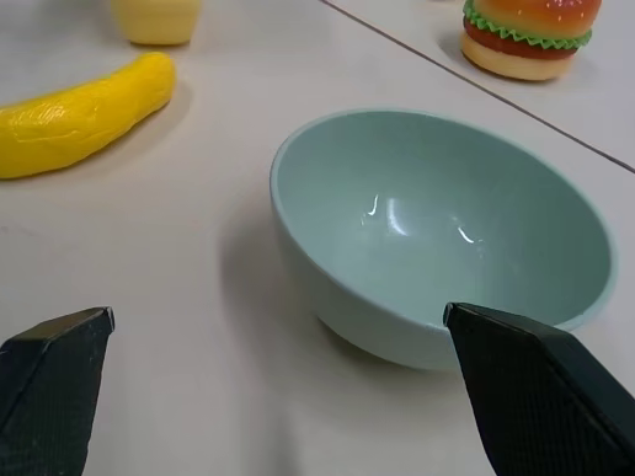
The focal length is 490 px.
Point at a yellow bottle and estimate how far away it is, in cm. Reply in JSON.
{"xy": [147, 21], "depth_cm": 32.7}
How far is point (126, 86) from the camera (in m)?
0.266
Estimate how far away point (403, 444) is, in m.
0.175
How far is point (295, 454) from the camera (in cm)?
17.1
